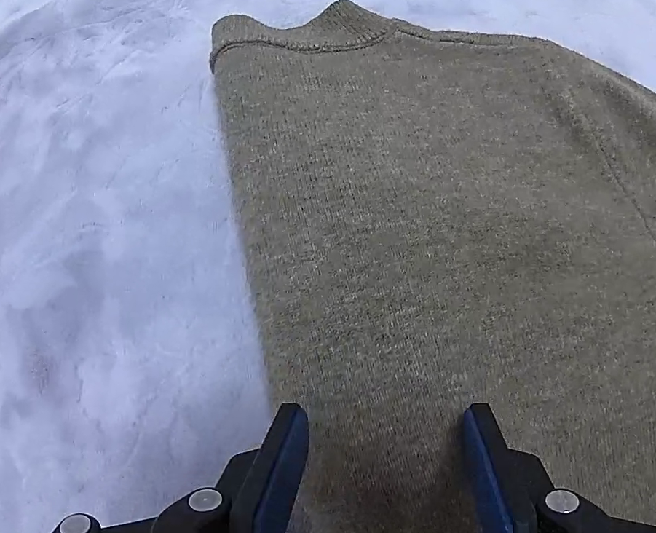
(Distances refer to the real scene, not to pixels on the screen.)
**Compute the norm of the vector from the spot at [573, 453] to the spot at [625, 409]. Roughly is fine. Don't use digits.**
Three centimetres

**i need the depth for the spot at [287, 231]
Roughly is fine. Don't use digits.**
Fifteen centimetres

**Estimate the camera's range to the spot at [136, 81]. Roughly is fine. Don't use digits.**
Twenty-one centimetres

